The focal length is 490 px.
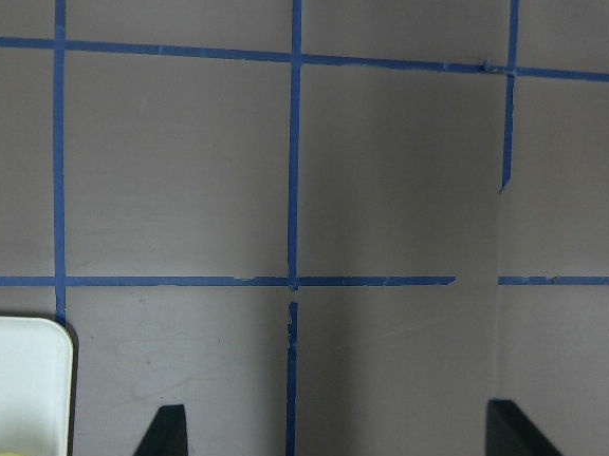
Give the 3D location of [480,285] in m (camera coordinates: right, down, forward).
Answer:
(0.201, 0.066, 0.564)

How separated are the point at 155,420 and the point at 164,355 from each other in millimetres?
402

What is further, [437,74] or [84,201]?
[437,74]

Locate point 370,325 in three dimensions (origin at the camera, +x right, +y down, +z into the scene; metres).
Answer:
(0.074, 0.109, 0.545)

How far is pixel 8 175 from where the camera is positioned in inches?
19.11

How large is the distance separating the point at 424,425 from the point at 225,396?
229 mm

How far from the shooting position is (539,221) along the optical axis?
572mm

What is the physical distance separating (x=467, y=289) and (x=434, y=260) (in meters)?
0.053

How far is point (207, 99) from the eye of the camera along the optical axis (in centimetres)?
51.2

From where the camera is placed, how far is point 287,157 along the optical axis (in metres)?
0.526

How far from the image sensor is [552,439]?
583mm

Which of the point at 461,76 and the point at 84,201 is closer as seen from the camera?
the point at 84,201

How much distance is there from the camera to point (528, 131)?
0.567m

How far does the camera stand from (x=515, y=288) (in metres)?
0.570

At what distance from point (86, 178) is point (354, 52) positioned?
1.024 feet

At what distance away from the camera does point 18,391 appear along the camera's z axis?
489 mm

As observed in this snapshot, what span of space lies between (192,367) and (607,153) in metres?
0.534

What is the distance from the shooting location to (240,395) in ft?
1.725

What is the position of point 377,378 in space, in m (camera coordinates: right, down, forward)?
(0.082, 0.169, 0.548)

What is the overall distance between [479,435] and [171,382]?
0.357 meters
